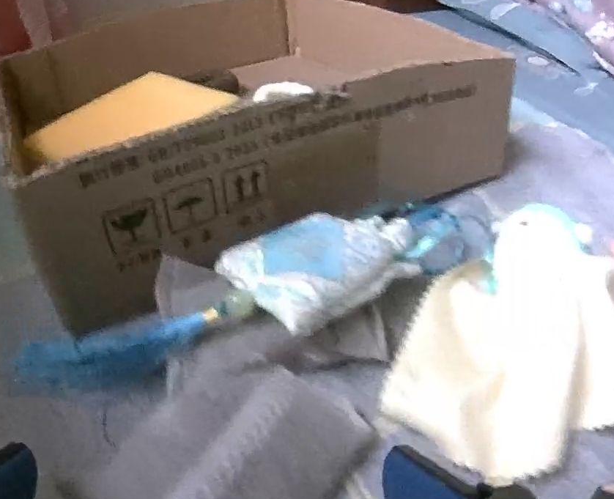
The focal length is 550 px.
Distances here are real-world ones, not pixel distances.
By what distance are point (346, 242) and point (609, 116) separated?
742 mm

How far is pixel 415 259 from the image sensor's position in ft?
0.720

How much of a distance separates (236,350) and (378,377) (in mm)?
55

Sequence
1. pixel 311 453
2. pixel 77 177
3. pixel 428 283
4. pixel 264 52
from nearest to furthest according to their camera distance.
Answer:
pixel 311 453
pixel 77 177
pixel 428 283
pixel 264 52

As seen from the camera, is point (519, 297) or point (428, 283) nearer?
point (519, 297)

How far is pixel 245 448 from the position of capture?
144 mm

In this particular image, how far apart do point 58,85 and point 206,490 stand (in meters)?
0.349

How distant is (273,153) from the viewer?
0.217m

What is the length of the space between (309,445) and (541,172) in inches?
9.84

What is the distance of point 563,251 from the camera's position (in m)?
0.197

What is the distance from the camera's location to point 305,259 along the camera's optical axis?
18.7 centimetres

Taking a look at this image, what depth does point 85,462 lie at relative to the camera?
16.3 centimetres

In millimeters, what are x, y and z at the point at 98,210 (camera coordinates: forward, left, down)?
(187, 74, -15)

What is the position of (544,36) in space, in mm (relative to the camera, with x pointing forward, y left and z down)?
(947, -478, -425)

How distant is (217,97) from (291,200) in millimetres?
93

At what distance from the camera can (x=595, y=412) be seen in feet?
0.558

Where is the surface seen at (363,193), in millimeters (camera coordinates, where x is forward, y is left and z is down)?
(255, -27, -27)

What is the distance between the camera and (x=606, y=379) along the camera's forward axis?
0.558ft

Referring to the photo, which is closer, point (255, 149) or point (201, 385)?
point (201, 385)

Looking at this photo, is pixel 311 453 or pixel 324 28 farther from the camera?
pixel 324 28

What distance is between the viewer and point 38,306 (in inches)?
8.92

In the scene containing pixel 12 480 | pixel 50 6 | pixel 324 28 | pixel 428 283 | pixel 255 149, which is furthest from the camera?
pixel 50 6

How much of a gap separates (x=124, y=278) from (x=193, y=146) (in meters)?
0.060
